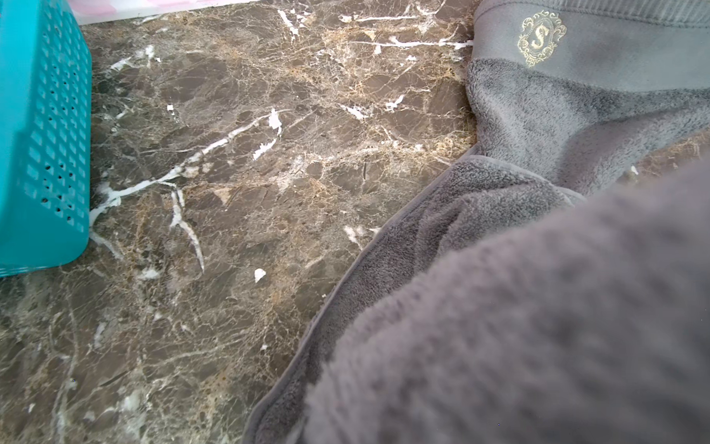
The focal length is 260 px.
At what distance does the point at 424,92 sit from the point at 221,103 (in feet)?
0.727

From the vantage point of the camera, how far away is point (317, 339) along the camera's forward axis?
0.204m

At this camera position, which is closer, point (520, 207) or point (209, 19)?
point (520, 207)

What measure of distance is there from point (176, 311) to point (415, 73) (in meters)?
0.330

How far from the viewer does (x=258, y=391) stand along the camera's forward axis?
188 millimetres

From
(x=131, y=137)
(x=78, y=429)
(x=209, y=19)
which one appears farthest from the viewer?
(x=209, y=19)

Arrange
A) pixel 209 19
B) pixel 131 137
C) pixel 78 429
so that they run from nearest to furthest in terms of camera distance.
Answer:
pixel 78 429 < pixel 131 137 < pixel 209 19

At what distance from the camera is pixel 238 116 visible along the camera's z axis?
0.249m

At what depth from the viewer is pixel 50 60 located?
0.524ft

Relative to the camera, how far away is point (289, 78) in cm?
27.4

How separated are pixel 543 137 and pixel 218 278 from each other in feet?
1.144

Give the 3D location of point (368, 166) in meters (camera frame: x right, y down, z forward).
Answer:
(0.012, -0.052, 0.261)

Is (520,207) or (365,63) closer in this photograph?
(520,207)

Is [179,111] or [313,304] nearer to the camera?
[313,304]

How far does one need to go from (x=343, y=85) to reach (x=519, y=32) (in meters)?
0.201

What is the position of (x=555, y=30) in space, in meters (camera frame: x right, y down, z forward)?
(0.214, -0.193, 0.288)

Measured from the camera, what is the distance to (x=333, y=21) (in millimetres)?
311

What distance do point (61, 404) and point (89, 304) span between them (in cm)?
5.9

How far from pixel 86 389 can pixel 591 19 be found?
521 millimetres

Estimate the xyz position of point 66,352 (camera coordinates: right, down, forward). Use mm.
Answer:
(-199, 85, 171)

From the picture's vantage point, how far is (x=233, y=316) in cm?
19.9

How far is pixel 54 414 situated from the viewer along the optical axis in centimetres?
16.1

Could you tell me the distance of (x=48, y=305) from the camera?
17.6 centimetres
